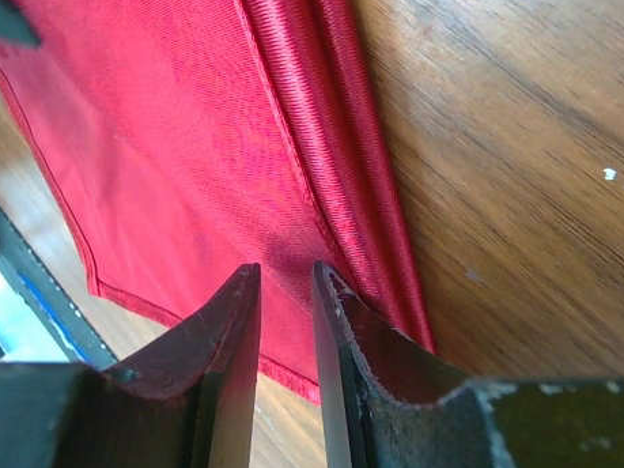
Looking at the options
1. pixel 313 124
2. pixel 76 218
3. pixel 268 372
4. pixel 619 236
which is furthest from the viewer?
pixel 76 218

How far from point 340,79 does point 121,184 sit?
139 millimetres

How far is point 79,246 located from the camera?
0.970ft

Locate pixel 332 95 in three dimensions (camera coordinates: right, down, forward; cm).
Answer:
(0.4, -2.9, 11.1)

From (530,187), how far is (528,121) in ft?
0.041

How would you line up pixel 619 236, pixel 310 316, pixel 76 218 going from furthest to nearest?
pixel 76 218, pixel 310 316, pixel 619 236

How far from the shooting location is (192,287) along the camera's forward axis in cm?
22.1

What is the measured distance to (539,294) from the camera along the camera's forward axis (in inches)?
4.27

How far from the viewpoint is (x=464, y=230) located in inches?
4.45

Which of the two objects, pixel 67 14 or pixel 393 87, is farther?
pixel 67 14

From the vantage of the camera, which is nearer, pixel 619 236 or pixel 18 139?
pixel 619 236

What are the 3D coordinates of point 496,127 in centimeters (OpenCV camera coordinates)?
(3.3, -1.9, 9.6)

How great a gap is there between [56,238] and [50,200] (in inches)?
1.62

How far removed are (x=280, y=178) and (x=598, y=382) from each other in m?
0.110

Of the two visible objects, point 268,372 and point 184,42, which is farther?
point 268,372

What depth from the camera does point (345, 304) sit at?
113 millimetres

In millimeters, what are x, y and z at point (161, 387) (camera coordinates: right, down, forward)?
(-19, 19, 68)

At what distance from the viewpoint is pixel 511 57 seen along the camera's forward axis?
89 mm

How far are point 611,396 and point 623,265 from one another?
0.069 metres

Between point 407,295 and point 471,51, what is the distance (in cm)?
5.9

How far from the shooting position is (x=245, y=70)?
12.9 cm

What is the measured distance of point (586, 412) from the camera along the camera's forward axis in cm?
3.3

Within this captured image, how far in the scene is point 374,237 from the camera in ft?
0.401
